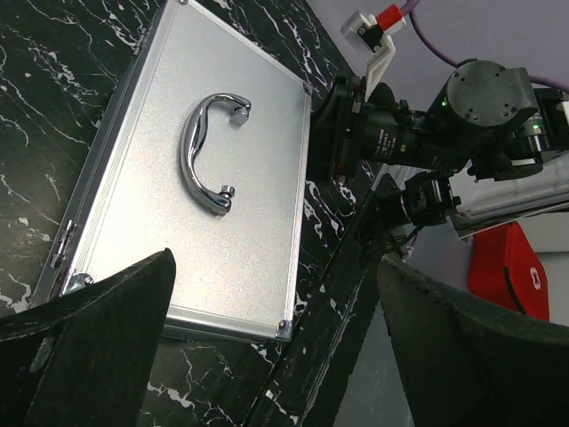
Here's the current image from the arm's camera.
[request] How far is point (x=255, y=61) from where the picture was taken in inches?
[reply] 12.2 inches
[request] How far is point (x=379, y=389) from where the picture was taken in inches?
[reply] 21.4 inches
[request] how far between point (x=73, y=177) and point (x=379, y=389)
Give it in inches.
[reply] 20.3 inches
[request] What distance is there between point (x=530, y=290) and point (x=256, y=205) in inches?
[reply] 35.4 inches
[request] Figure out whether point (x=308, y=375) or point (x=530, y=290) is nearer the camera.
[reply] point (x=308, y=375)
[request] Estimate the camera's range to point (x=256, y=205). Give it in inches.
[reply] 10.6 inches
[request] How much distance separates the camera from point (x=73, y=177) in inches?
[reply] 13.2 inches
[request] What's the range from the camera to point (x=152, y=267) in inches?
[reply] 4.9 inches
